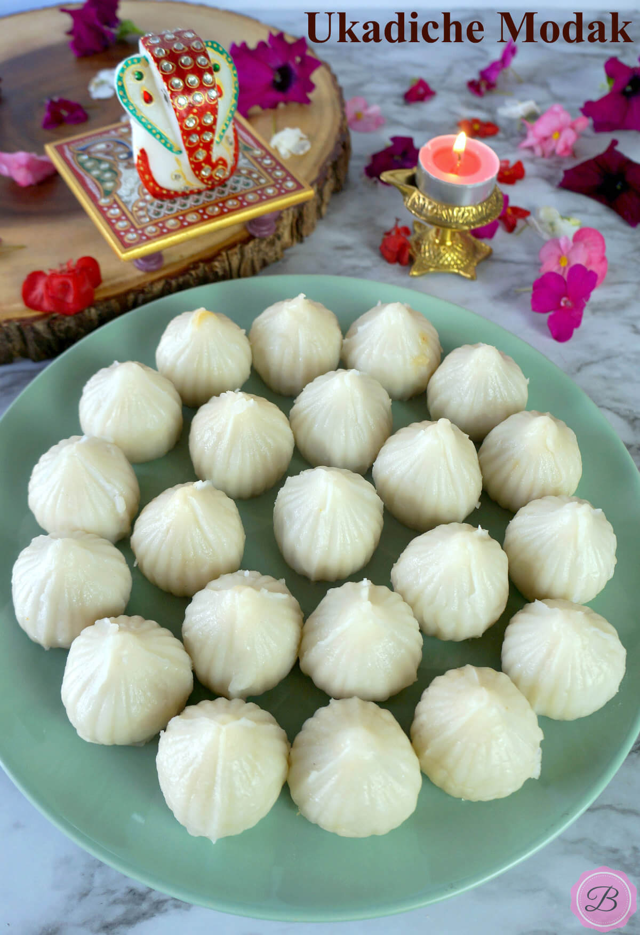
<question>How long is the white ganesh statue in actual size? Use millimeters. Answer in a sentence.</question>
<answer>End to end, the white ganesh statue spans about 69 millimeters.</answer>
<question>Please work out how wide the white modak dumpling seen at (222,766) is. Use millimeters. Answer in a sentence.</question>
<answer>Side to side, the width of the white modak dumpling seen at (222,766) is about 42 millimeters.</answer>
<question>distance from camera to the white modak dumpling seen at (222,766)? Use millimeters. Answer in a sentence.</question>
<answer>The camera is separated from the white modak dumpling seen at (222,766) by 384 millimeters.</answer>
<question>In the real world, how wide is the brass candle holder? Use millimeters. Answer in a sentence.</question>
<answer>A grasp on the brass candle holder requires a jaw opening of about 61 millimeters.</answer>
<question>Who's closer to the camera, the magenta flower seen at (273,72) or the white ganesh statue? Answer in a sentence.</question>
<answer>For the magenta flower seen at (273,72) versus the white ganesh statue, closer to the camera is the white ganesh statue.</answer>
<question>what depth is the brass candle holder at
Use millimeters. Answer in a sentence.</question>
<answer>Seen from the camera, the brass candle holder lies at a depth of 563 millimeters.</answer>
